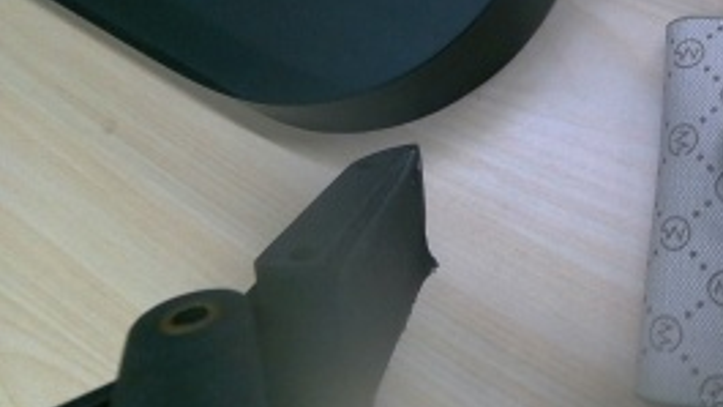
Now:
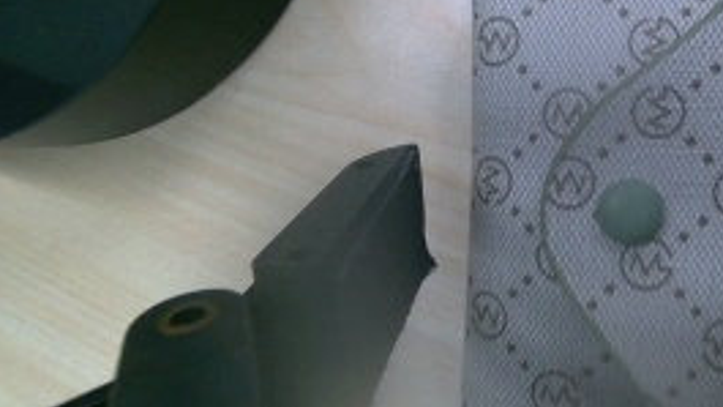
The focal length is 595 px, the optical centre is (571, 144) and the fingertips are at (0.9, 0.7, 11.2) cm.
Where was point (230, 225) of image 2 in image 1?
[460, 193]
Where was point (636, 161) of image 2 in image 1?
out of view
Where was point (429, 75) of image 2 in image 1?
[621, 93]
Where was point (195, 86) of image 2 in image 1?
[450, 94]
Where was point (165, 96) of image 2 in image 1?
[426, 101]
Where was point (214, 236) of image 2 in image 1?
[448, 201]
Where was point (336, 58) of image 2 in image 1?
[555, 81]
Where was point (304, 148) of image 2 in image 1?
[523, 140]
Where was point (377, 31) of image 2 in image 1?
[586, 65]
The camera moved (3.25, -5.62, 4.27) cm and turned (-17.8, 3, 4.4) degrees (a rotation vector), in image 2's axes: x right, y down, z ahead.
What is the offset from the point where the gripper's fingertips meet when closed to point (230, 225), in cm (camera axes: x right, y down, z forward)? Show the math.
Same point in image 1: (460, 193)
Lens distortion: small
Corrected for the turn = (460, 193) rotated by (17.8, -3, -4.4) degrees = (421, 15)
Disparity in y = 15 − 225 = -210 px
Pixels from centre = 15 − 144 = -129 px
Depth = (focal length × move down − pixels from centre × move ahead) / disparity = (595 × (-5.62) − (-129) × 4.27) / (-210) = (-3343.9 − (-550.83)) / (-210) = -2793.07 / (-210) = 13.3 cm
Right of the camera = (x − centre x) × depth / focal length = (230 − 571) × 13.3 / 595 = -7.6 cm
Down from the camera = (y − centre y) × depth / focal length = (225 − 144) × 13.3 / 595 = 1.8 cm
Offset = (right, down, depth) − fingertips = (-7.6, 1.8, 13.3) − (0.9, 0.7, 11.2) = (-8.5, 1.1, 2.1) cm
Would the fingertips close on that exact spot? no
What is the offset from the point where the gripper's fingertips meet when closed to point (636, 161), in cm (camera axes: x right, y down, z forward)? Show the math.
Same point in image 1: out of view, so can't triangulate
Estimated depth ≈ 9.3 cm
Right of the camera = (x − centre x) × depth / focal length = (636 − 571) × 9.3 / 595 = 1.0 cm
Down from the camera = (y − centre y) × depth / focal length = (161 − 144) × 9.3 / 595 = 0.3 cm
Offset = (right, down, depth) − fingertips = (1.0, 0.3, 9.3) − (0.9, 0.7, 11.2) = (0.1, -0.4, -1.9) cm
Would the fingertips close on that exact spot? yes
